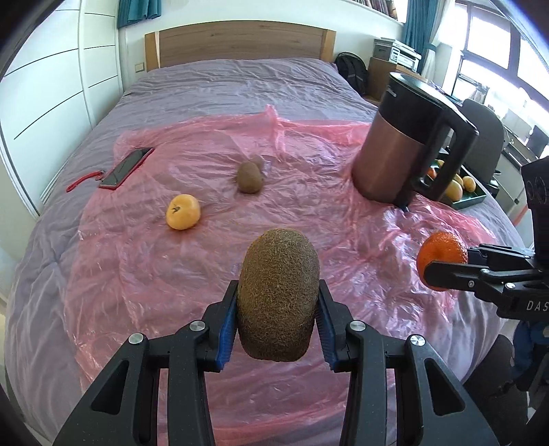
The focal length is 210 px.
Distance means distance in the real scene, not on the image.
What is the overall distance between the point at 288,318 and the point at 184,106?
78.7 cm

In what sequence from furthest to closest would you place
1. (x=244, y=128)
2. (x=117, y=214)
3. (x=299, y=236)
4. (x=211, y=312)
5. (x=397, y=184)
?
(x=244, y=128)
(x=397, y=184)
(x=117, y=214)
(x=299, y=236)
(x=211, y=312)

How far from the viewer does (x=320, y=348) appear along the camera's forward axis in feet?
0.602

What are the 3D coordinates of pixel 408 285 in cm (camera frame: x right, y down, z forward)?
(17.5, 7.1, 23.3)

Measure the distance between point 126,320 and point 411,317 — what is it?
339 mm

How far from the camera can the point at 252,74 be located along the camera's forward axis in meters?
1.010

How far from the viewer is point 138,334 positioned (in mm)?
66

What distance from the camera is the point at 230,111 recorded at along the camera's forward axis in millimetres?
549

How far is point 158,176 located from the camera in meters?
0.332

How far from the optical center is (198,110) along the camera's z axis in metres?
0.552

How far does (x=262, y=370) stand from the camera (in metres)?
0.168

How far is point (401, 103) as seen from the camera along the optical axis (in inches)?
8.76

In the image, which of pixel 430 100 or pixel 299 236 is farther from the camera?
pixel 430 100

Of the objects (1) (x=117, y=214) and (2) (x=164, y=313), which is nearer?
(2) (x=164, y=313)

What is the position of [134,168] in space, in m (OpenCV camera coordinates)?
(-0.315, -0.142, 0.382)

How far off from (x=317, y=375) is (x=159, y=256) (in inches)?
9.28

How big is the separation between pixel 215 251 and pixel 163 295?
85 mm

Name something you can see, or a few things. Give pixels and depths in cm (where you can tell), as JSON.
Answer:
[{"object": "yellow-orange fruit", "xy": [183, 212], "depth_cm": 27.2}, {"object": "green tray", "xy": [472, 199]}, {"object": "phone", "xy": [126, 167], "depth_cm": 38.6}, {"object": "pink plastic sheet", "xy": [172, 268], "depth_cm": 23.8}, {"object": "brown kiwi", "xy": [279, 295], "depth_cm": 9.0}]
